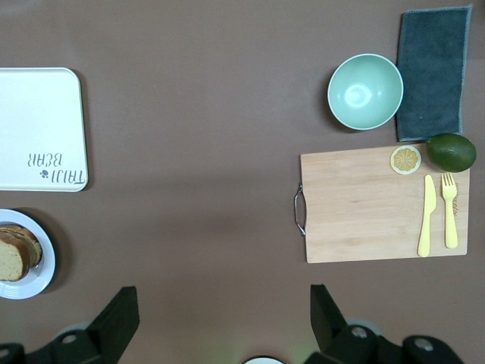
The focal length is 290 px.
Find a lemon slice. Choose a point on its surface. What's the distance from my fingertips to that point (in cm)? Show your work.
Where the fingertips would meet: at (224, 290), depth ≈ 16.4 cm
Lemon slice: at (406, 157), depth ≈ 57.8 cm
Forward = object depth - fingertip depth = 57.8 - 16.4 = 41.4 cm
Right of the fingertips ≈ 33.3 cm
Down from the fingertips ≈ -11.1 cm
Distance = √(forward² + right² + down²) = √(41.4² + 33.3² + (-11.1)²) = 54.3 cm
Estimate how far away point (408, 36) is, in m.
0.548
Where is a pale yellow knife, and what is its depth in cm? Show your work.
Location: (430, 193)
Edge pixels: (423, 256), (431, 176)
Size in pixels = √((431 - 423)² + (256 - 176)²) = 80 px
Real size ≈ 16.8 cm
Distance = focal length × real size / size in pixels = 290 × 16.8 / 80 = 60.9 cm
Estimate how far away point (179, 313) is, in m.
0.692
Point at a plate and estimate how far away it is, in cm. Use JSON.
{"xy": [38, 278], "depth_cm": 67.9}
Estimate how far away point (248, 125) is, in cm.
60.6
